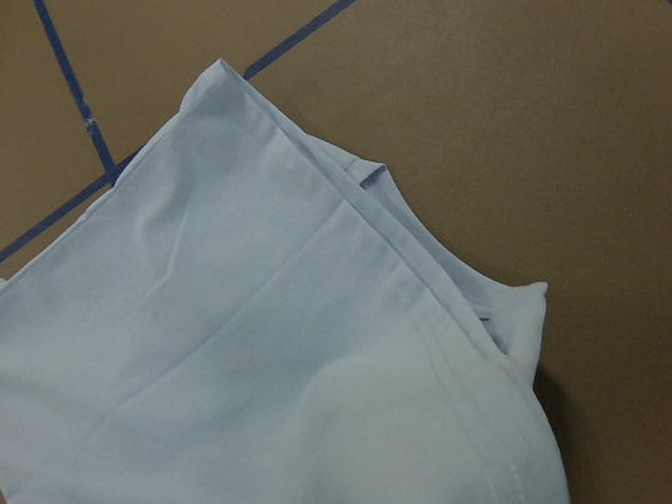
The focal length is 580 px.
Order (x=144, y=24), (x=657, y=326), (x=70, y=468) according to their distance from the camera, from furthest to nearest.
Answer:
(x=144, y=24) → (x=70, y=468) → (x=657, y=326)

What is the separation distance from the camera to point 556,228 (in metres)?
0.347

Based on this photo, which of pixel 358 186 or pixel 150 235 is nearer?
pixel 358 186

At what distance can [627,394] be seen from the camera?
12.18 inches

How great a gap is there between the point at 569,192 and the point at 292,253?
0.577 feet

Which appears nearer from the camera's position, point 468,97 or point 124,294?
point 468,97

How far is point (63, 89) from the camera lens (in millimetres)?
531

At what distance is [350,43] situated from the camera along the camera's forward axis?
0.436 meters

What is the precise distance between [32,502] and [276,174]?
288mm

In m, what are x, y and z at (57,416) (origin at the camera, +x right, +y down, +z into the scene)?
(-0.198, 0.117, 0.418)

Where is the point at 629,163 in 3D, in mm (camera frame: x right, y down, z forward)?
(174, -52, 342)

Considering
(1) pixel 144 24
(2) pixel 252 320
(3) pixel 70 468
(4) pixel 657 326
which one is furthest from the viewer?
(1) pixel 144 24

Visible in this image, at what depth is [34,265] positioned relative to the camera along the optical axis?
0.466 m

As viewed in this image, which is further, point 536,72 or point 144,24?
point 144,24

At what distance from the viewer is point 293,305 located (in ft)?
1.207

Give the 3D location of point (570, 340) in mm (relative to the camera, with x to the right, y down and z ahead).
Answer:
(133, 50, 326)

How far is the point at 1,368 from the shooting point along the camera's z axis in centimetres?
44.7

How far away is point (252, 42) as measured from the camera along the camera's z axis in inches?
18.46

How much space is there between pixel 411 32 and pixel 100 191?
27.2cm

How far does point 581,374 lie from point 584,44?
209 mm

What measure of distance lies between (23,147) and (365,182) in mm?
331

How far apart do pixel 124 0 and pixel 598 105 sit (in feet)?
1.370

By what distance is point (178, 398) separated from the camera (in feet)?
1.255
